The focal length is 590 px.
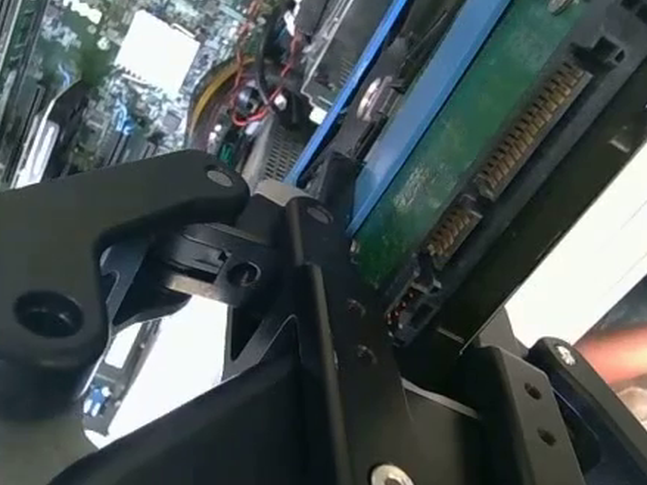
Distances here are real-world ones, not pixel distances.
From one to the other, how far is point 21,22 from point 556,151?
1.283 ft

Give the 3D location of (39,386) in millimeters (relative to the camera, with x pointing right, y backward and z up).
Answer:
(-31, -66, -16)

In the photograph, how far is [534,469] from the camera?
0.261ft

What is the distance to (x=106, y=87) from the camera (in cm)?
41.7

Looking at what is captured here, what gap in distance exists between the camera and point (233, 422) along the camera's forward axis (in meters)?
0.073

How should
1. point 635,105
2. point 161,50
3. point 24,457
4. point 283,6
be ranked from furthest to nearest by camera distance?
point 161,50, point 283,6, point 635,105, point 24,457

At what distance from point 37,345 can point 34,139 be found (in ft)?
1.137

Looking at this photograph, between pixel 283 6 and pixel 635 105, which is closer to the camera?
pixel 635 105

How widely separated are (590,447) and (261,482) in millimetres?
67

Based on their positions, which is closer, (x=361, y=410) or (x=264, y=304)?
(x=361, y=410)

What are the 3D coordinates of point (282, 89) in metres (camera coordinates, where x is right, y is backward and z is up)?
(-0.025, -0.360, 0.095)

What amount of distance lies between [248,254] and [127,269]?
0.021m

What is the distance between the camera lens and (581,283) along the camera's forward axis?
51.4 cm

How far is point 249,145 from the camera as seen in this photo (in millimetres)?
405

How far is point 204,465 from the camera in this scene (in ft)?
0.217

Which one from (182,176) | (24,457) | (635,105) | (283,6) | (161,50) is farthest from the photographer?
(161,50)

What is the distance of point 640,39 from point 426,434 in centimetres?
6.7

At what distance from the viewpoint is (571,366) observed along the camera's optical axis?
0.114 meters

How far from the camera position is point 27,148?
371mm

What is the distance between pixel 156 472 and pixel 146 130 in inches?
15.79

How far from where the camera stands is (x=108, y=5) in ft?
1.273

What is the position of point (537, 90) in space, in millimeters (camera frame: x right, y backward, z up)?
(35, -92, 25)

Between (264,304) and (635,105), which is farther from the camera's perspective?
(264,304)
